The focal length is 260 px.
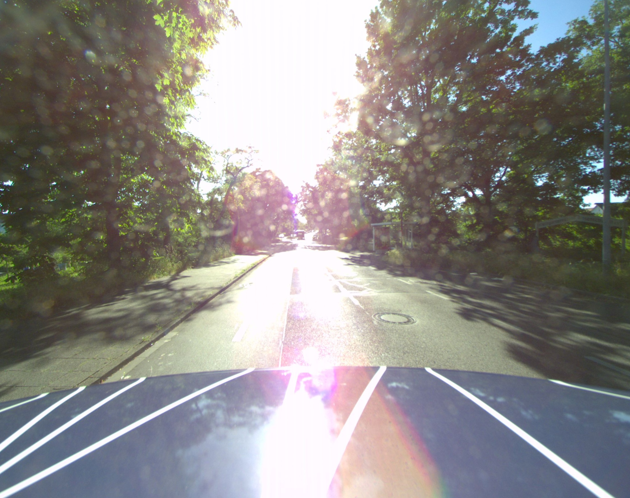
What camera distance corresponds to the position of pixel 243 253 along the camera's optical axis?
22.7m

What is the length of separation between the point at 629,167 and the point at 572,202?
14.6 metres

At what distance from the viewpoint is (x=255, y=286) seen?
8830 mm

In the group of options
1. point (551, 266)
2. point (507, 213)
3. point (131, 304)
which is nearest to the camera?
point (131, 304)

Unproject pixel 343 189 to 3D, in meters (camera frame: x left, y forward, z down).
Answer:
(-2.68, 25.69, -5.91)

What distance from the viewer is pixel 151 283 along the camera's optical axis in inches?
334

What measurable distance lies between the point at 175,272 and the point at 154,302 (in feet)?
15.4

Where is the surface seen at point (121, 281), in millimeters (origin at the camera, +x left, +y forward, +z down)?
(5823, 7288, 966)

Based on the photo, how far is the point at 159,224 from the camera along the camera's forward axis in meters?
10.7

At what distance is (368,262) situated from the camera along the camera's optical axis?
15783 mm

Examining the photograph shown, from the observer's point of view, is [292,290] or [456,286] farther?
[456,286]

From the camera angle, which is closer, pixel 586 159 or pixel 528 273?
pixel 528 273

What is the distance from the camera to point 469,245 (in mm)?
23460

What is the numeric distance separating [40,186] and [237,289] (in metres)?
6.30

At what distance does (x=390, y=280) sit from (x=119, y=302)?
8502mm

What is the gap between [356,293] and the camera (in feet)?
24.8

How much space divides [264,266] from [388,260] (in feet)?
23.0

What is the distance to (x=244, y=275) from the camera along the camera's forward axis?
10761 mm

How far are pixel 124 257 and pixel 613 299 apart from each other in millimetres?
14009

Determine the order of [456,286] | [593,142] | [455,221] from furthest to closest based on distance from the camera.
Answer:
[455,221] > [593,142] > [456,286]

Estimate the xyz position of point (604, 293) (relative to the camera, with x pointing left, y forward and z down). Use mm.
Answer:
(-6614, 6476, 1010)

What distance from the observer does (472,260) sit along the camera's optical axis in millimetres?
11199

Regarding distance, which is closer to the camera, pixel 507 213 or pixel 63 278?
pixel 63 278
